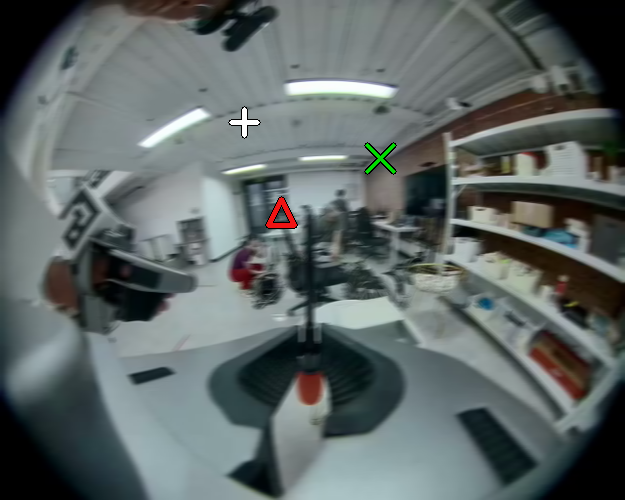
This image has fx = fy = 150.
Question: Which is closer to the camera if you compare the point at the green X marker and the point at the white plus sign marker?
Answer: The point at the white plus sign marker.

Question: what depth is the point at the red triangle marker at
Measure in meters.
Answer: I'd say 1.27 m.

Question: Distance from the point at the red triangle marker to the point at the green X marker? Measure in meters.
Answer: Straight line: 3.62 m.

